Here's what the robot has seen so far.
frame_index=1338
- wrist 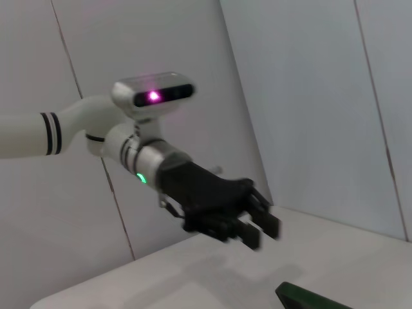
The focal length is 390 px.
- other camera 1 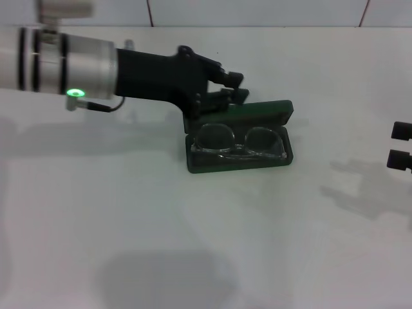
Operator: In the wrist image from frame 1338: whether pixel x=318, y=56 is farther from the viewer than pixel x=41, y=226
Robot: no
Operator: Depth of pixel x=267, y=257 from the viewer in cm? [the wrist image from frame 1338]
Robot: 69.6 cm
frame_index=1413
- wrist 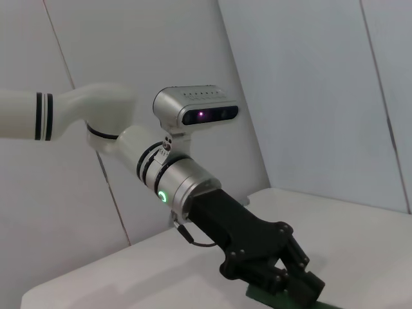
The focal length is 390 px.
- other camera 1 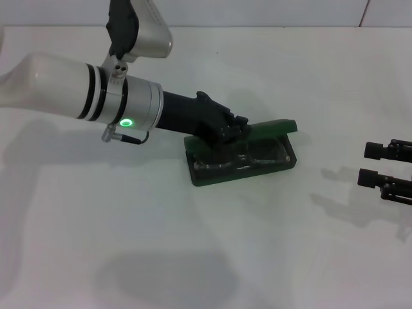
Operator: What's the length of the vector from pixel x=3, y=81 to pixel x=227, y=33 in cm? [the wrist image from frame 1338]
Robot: 52.4 cm
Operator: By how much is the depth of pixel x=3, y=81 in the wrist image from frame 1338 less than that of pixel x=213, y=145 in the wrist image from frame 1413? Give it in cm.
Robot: 15.9 cm
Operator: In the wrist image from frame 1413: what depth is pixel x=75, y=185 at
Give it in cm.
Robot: 82.7 cm
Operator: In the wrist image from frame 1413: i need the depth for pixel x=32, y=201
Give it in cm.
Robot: 79.7 cm
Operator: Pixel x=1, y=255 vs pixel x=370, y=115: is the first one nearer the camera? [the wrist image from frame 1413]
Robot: no
